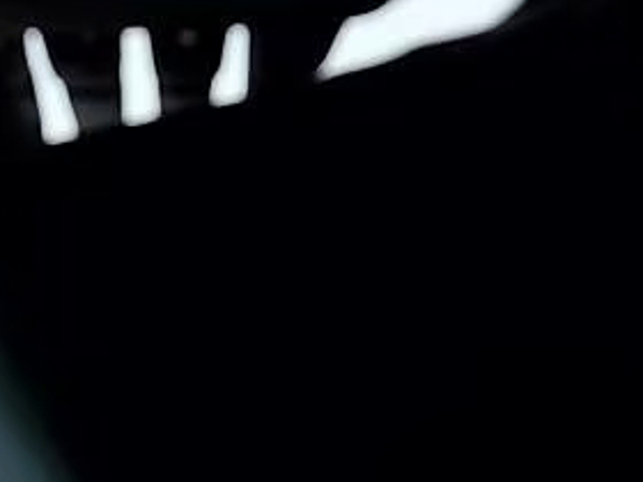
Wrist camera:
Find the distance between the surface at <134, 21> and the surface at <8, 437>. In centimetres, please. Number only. 4.6
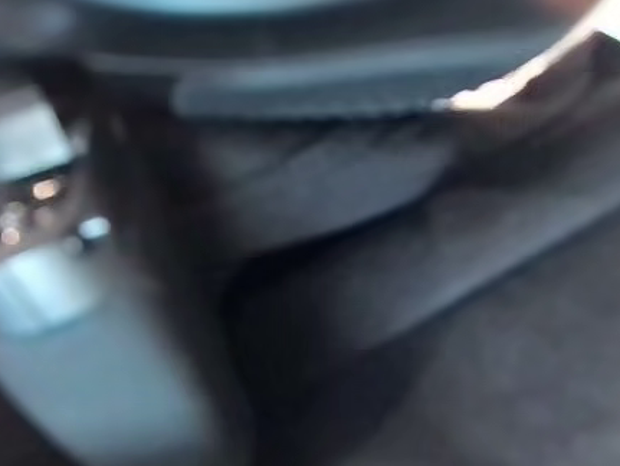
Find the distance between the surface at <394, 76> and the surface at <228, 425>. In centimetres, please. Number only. 5.5
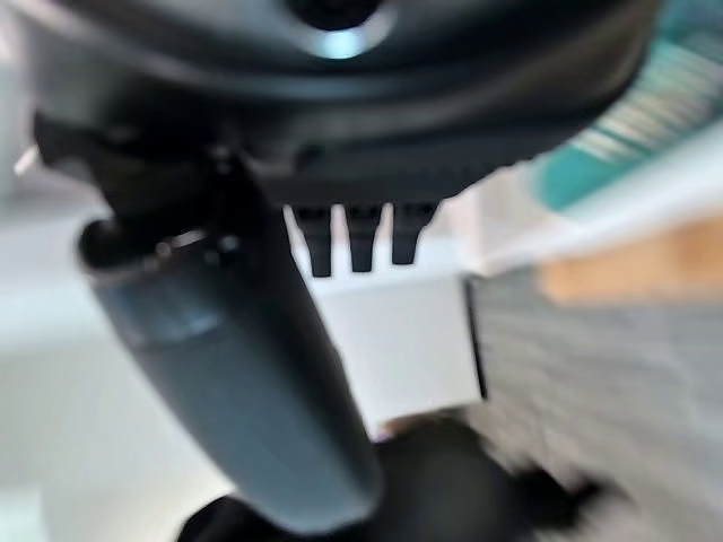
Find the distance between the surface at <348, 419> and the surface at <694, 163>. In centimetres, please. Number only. 28.8
